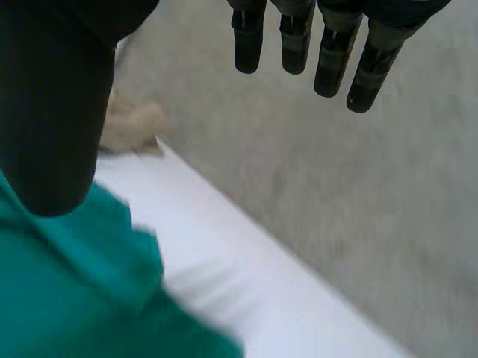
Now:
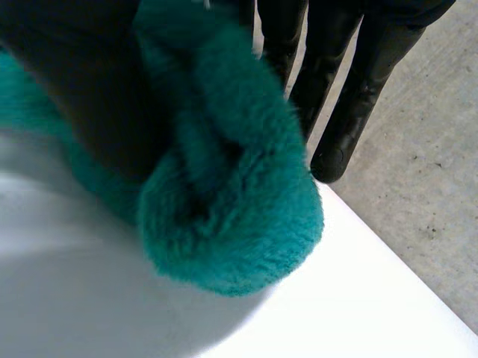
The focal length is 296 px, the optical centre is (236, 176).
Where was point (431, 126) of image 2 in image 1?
[327, 155]
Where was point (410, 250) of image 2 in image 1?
[326, 271]
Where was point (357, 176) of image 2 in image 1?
[273, 207]
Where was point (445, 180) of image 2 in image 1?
[345, 204]
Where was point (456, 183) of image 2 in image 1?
[354, 205]
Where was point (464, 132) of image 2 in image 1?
[354, 158]
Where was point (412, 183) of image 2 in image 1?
[319, 208]
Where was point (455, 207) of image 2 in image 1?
[356, 227]
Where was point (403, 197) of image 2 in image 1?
[314, 222]
